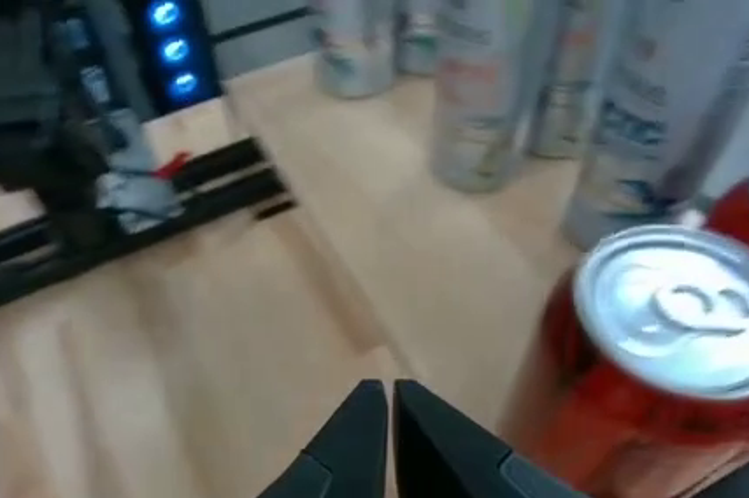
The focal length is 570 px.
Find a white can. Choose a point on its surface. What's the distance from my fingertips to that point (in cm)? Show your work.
Where the fingertips would meet: pixel (399, 407), depth ≈ 10.9 cm
White can: pixel (353, 34), depth ≈ 36.6 cm
Forward = object depth - fingertip depth = 36.6 - 10.9 = 25.7 cm
Right of the fingertips ≈ -0.4 cm
Down from the fingertips ≈ -19.6 cm
Total distance = √(forward² + right² + down²) = √(25.7² + (-0.4)² + (-19.6)²) = 32.3 cm
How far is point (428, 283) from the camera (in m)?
0.307
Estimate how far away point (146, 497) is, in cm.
39.6
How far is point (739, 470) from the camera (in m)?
0.207
